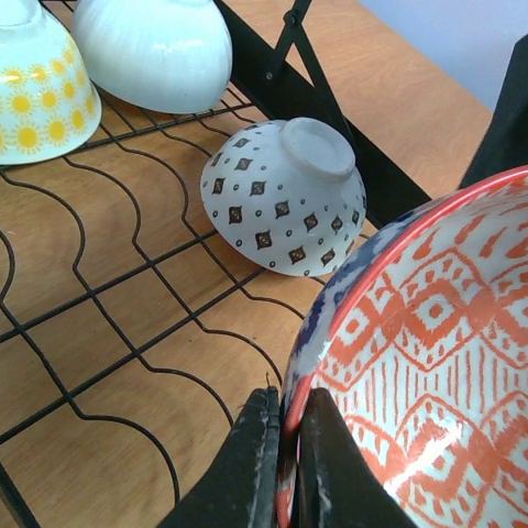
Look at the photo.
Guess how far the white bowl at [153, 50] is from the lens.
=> approx. 26.9 cm
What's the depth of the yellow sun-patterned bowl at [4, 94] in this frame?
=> approx. 21.1 cm
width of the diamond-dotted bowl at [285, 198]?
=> approx. 10.1 cm
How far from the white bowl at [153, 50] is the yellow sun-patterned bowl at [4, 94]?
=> approx. 9.5 cm
